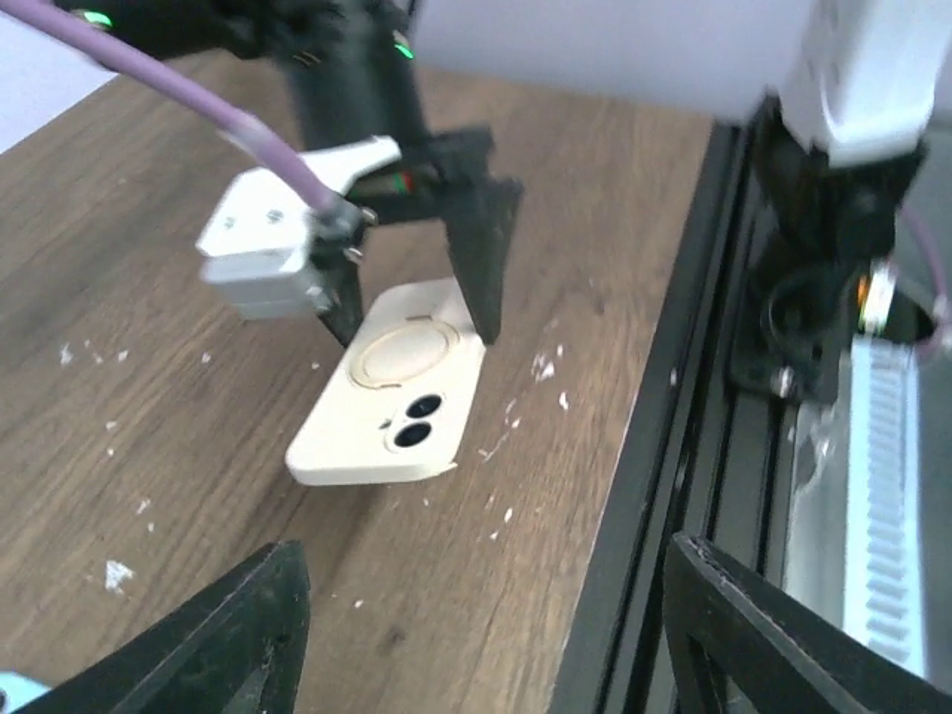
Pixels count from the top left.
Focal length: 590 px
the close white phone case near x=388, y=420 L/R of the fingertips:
Left.
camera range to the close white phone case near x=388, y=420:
247 mm.
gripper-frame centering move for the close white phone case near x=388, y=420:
Left by 40 mm / down by 55 mm.
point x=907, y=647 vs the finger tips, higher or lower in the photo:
Lower.
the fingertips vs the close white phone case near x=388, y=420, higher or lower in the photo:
Lower.
